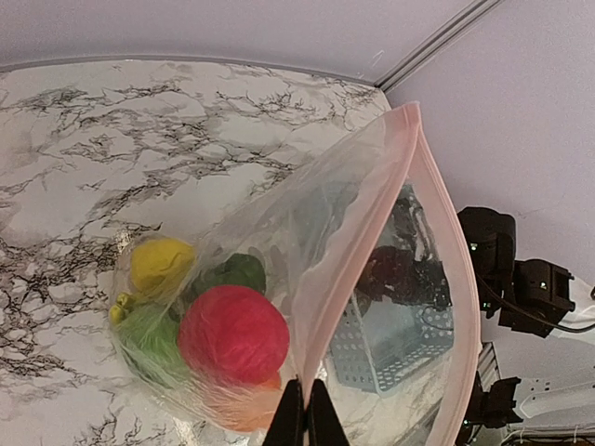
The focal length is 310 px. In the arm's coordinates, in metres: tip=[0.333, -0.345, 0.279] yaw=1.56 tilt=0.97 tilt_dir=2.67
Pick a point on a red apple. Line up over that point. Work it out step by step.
Red apple: at (232, 334)
Where the gripper would land: (172, 360)
Error right in the image ≈ 0.013 m
Error up in the image ≈ 0.025 m
Image right, in the arm's axes = (cos(yaw), sin(yaw)) = (cos(1.56), sin(1.56)) = (0.011, 1.000)
Image up, in the arm's axes = (-sin(yaw), cos(yaw)) = (-1.000, 0.011)
Move = error right × image right + error up × image up = 0.013 × (0.011, 1.000) + 0.025 × (-1.000, 0.011) = (-0.025, 0.013) m
New position = tip + move = (0.333, -0.345) + (-0.025, 0.013) = (0.308, -0.332) m
Length of the move = √((-0.025)² + 0.013²) = 0.028 m
Lined up before moving (within 0.02 m)? 0.028 ≥ 0.02, so no
